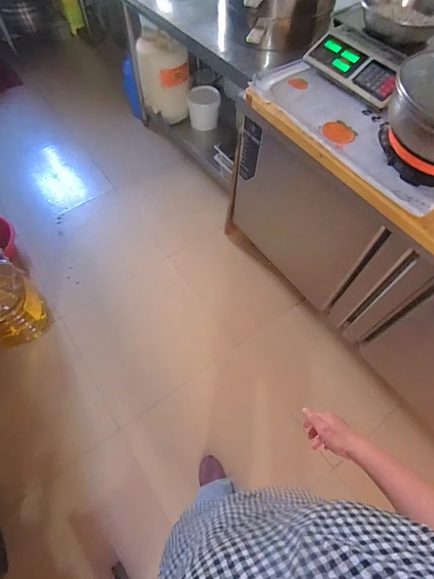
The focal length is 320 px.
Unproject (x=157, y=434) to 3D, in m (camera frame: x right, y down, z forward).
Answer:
(-0.217, 0.528, 1.149)

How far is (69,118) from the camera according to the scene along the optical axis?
210.2cm

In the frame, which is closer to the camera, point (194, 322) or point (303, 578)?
point (303, 578)

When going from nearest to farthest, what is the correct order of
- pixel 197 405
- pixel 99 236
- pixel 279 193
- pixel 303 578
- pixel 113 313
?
pixel 303 578 → pixel 279 193 → pixel 197 405 → pixel 113 313 → pixel 99 236

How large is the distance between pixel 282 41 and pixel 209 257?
874 millimetres

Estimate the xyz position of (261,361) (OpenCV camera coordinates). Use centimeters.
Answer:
(18.8, 30.5, 134.3)

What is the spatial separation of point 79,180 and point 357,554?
1.955 metres

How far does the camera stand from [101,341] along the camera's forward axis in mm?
1347

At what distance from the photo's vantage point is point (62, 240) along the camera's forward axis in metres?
1.568

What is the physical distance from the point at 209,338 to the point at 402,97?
1070 millimetres

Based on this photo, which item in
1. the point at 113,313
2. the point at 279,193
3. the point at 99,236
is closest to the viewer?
the point at 279,193

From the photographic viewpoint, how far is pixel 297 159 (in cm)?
93.7

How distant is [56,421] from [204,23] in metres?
1.732

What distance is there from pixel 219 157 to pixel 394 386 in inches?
47.49

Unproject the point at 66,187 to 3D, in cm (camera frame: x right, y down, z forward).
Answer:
(-83.2, -56.3, 174.7)

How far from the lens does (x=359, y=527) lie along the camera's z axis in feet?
0.829

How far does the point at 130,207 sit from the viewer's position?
168.8 centimetres

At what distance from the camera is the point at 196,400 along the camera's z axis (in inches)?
47.79

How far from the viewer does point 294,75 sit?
3.025 ft

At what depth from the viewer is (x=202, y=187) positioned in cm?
181.2

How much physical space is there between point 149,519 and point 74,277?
40.73 inches

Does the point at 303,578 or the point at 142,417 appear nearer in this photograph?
the point at 303,578

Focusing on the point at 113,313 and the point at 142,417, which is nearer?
the point at 142,417
